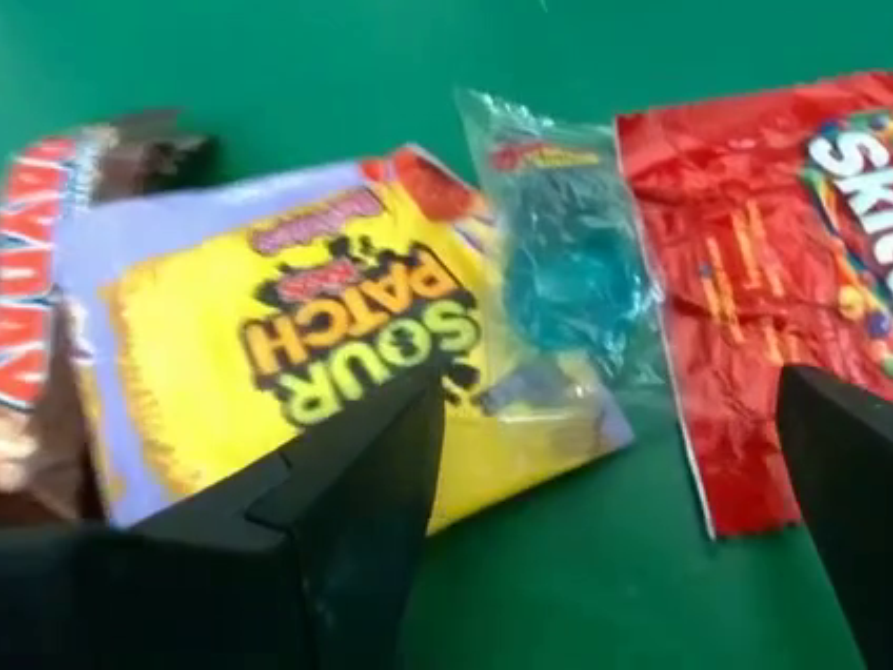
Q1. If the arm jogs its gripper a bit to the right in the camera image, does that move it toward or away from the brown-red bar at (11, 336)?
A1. away from

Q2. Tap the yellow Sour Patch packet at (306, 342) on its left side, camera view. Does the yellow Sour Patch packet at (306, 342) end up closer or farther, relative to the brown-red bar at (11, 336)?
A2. farther

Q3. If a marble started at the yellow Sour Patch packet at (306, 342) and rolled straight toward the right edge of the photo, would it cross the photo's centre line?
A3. yes

